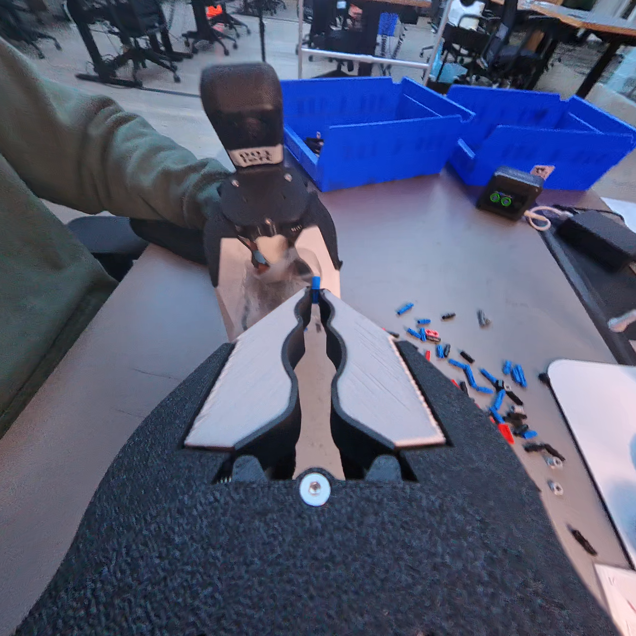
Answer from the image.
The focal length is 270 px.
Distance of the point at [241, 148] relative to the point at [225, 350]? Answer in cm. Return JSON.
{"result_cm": 16.4}
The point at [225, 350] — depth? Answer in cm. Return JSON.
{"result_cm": 9.2}
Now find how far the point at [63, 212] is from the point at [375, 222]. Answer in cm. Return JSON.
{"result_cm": 110.4}
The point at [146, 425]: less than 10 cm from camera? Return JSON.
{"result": true}
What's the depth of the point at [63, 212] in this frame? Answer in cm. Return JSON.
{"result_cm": 91.6}
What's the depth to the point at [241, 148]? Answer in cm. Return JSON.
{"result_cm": 18.8}
